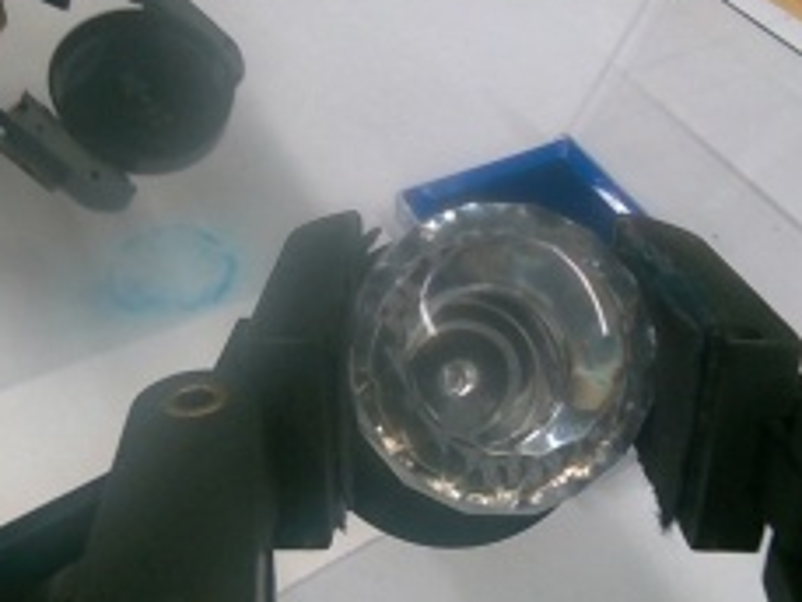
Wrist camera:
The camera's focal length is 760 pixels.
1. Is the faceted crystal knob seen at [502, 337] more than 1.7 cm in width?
Yes.
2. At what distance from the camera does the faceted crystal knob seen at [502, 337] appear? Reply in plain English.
The faceted crystal knob seen at [502, 337] has a depth from the camera of 8.6 cm.
